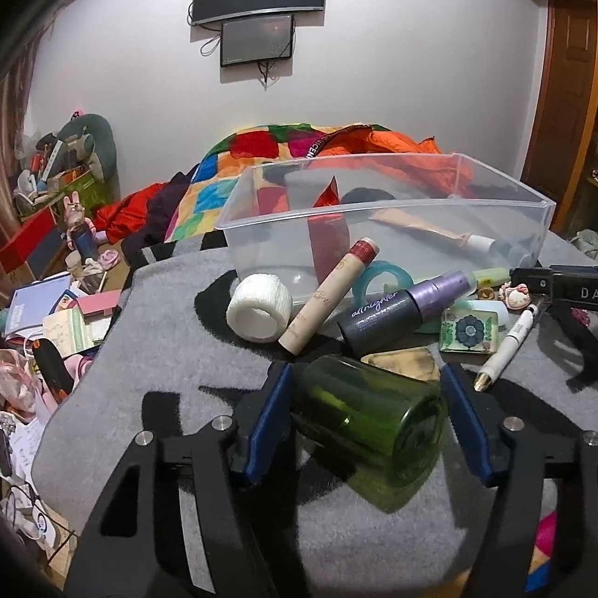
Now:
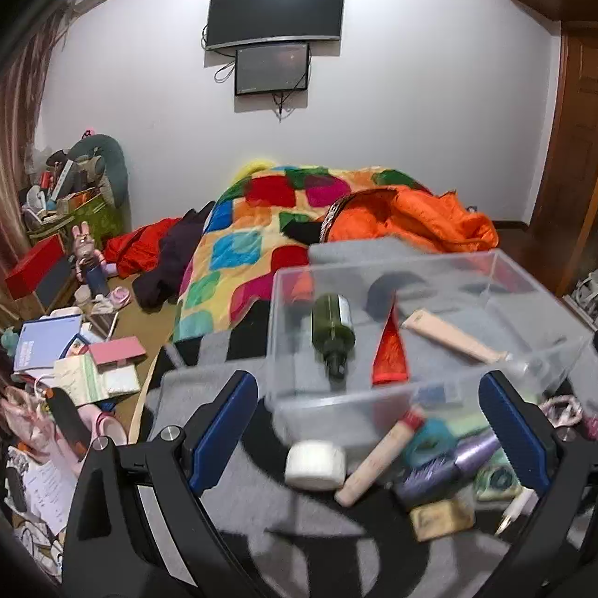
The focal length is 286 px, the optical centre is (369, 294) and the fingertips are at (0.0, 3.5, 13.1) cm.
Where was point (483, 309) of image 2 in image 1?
[451, 212]
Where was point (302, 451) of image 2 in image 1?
[244, 282]
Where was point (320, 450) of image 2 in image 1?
[262, 279]
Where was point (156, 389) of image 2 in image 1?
[129, 288]
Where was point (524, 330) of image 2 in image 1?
[495, 225]
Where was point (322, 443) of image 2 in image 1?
[266, 275]
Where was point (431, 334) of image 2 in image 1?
[395, 222]
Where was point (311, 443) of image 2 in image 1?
[254, 275]
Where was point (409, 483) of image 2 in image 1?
[359, 320]
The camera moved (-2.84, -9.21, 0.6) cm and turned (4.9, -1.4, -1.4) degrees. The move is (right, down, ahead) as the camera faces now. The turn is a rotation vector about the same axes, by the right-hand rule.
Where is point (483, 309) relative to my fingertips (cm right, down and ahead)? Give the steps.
Same point in image 1: (451, 212)
Lens distortion: too large to triangulate
Depth ≈ 34.1 cm
Right of the camera ≈ 14.4 cm
Down from the camera ≈ 1.9 cm
Offset = (right, down, depth) - fingertips = (14.4, 1.9, 34.1) - (0.0, 3.5, 13.1) = (14.4, -1.6, 21.0) cm
Between the fingers? no
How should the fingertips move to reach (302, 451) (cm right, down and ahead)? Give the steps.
Same point in image 1: (244, 282)
Lens distortion: too large to triangulate
Depth ≈ 15.4 cm
Right of the camera ≈ -4.1 cm
Down from the camera ≈ 9.7 cm
Offset = (right, down, depth) - fingertips = (-4.1, 9.7, 15.4) - (0.0, 3.5, 13.1) = (-4.1, 6.2, 2.3) cm
Between the fingers? no
